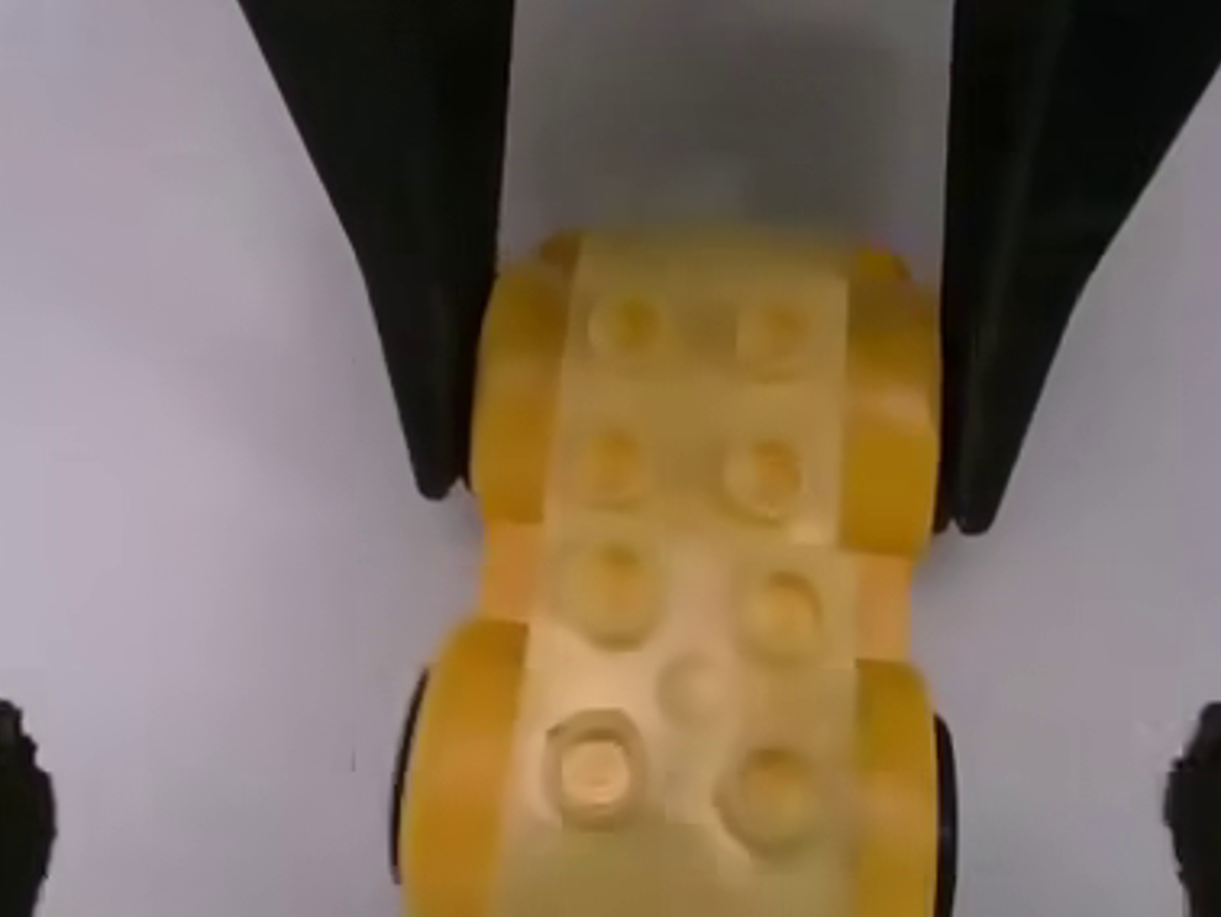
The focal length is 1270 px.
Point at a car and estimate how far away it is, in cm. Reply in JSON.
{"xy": [692, 602], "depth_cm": 13.1}
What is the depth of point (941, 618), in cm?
16.5
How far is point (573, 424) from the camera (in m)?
0.14
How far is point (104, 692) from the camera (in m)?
0.17
